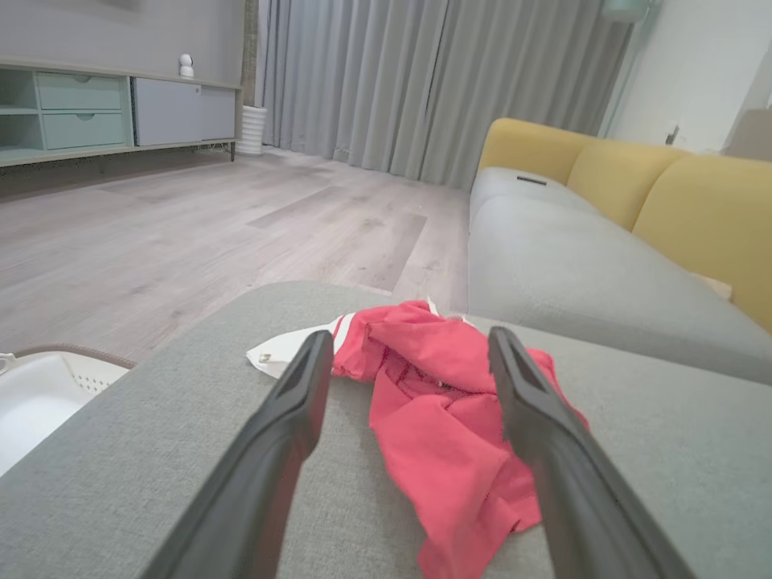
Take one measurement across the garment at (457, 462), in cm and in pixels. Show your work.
Actual size ≈ 19.1 cm
Edge pixels: (387, 306), (496, 549)
Size in the image = √((496 - 387)² + (549 - 306)²) = 266 px
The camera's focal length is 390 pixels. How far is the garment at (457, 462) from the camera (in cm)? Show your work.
Depth = focal length · actual size / size in the image = 390 · 19.1 / 266 = 28.0 cm
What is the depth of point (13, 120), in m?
1.409
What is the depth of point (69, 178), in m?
1.836
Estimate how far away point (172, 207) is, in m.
1.734
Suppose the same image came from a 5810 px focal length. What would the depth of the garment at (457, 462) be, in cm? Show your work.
Depth = focal length · actual size / size in the image = 5810 · 19.1 / 266 = 417.2 cm
